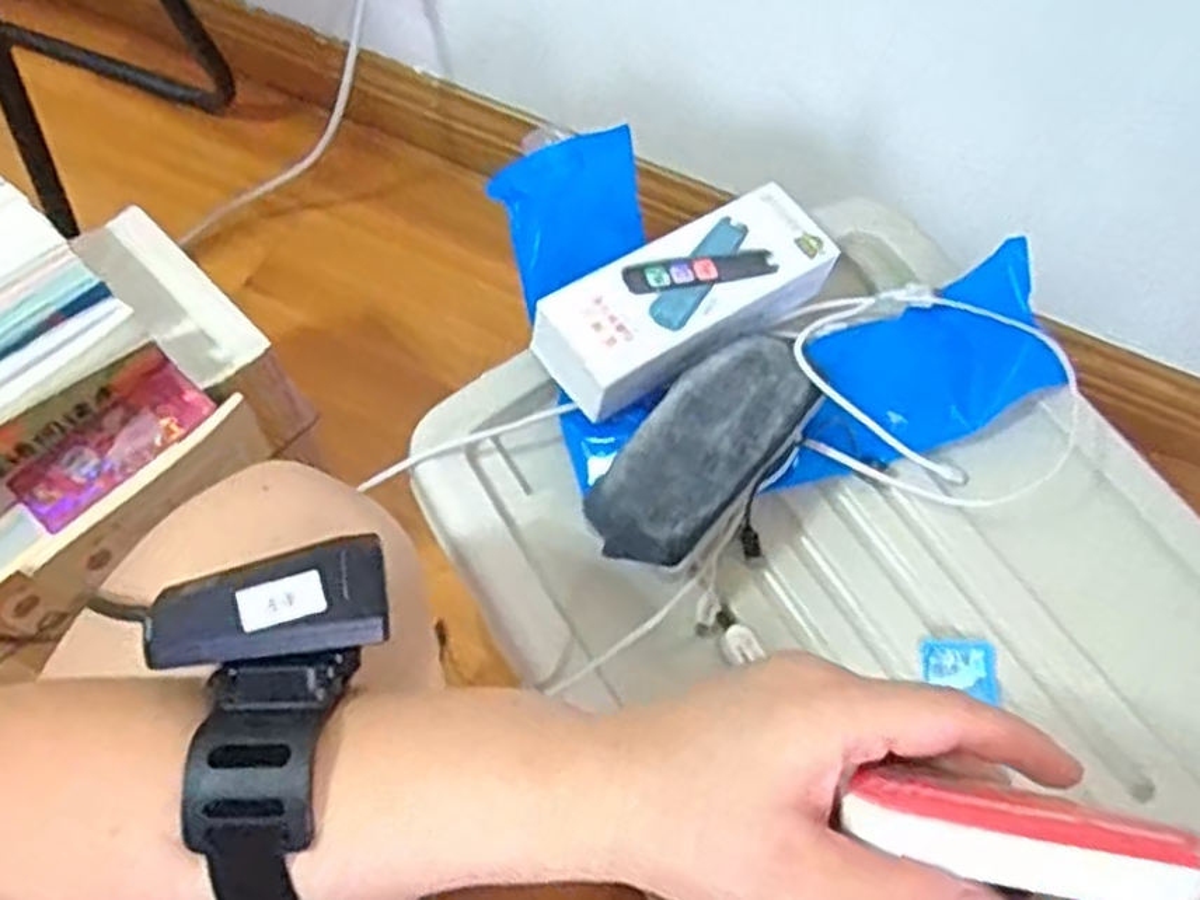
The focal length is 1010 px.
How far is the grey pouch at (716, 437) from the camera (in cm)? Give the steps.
Edge pixels: (601, 550), (795, 359)
Physical size ≈ 14.0 cm
Apparent size = sqrt((795 - 601)^2 + (550 - 359)^2) = 272 px
Depth = focal length * physical size / apparent size = 1010 * 14.0 / 272 = 52.0 cm
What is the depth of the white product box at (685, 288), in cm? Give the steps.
Edge pixels: (548, 374), (815, 222)
Physical size ≈ 17.3 cm
Apparent size = sqrt((815 - 548)^2 + (374 - 222)^2) = 307 px
Depth = focal length * physical size / apparent size = 1010 * 17.3 / 307 = 56.9 cm
